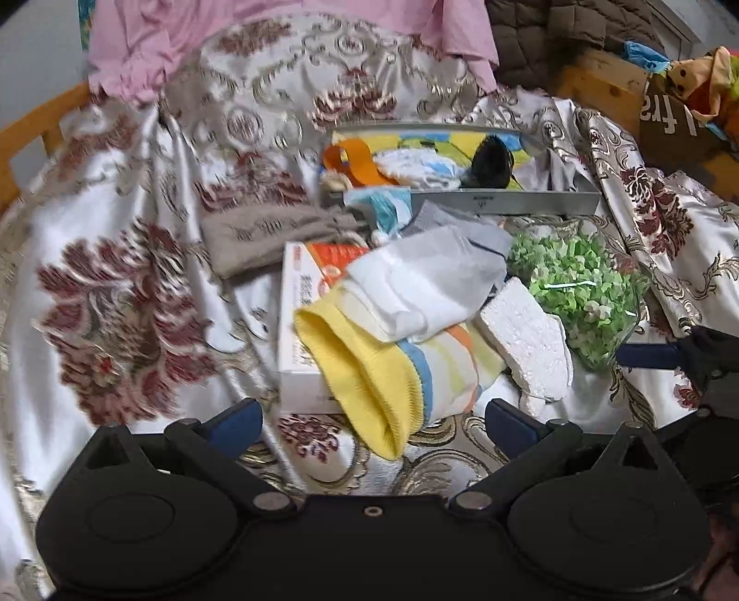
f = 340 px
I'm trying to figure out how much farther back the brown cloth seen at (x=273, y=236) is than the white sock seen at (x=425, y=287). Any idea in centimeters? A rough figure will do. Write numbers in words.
seven centimetres
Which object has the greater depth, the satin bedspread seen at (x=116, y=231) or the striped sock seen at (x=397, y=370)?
the satin bedspread
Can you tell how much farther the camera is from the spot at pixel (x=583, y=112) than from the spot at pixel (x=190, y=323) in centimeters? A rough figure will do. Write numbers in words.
twenty-four centimetres
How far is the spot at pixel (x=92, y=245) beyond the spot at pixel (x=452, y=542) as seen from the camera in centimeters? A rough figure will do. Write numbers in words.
fifteen centimetres
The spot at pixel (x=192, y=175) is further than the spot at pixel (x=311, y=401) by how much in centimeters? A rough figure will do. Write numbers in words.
fourteen centimetres
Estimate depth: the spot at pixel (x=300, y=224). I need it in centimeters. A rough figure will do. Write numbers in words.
thirty centimetres
